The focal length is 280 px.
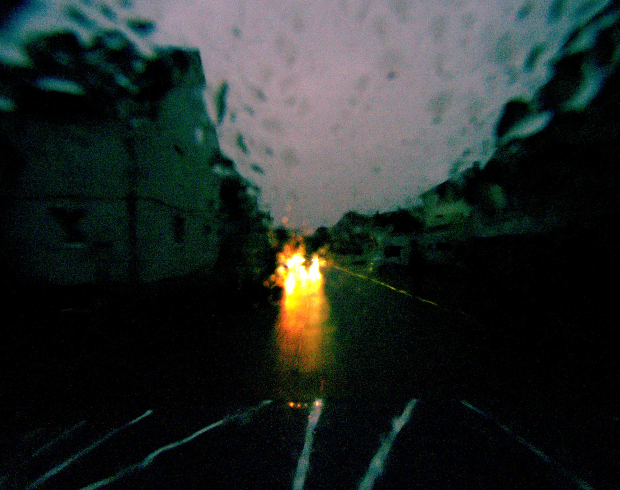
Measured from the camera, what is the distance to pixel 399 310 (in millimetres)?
8145

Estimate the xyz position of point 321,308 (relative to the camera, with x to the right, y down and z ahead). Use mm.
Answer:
(365, 2003, 8872)

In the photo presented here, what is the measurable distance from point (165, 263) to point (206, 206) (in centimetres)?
517

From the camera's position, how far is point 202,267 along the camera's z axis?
558 inches

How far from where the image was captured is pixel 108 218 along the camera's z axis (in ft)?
30.2

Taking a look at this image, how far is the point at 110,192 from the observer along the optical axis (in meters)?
9.16

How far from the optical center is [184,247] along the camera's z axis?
12.0m

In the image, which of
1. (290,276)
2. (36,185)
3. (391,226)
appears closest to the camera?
(36,185)

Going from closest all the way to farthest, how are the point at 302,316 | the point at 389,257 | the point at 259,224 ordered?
1. the point at 302,316
2. the point at 389,257
3. the point at 259,224

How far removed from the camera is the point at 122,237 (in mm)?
9205

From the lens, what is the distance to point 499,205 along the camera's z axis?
1356 cm

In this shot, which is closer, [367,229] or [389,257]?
[389,257]

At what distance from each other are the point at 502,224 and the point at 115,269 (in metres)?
15.9

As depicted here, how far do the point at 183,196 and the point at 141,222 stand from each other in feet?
9.72

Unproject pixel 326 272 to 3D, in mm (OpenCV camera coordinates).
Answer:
(1521, 2568, 25529)

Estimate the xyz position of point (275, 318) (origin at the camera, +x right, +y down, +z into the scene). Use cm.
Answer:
(-93, 199, 763)

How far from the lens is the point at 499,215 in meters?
13.6

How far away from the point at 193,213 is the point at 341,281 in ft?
30.1

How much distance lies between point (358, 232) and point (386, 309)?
53.3 m

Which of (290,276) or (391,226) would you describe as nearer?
(290,276)

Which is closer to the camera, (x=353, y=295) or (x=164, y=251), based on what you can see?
(x=164, y=251)

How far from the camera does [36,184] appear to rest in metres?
9.12

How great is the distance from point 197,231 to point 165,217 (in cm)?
308
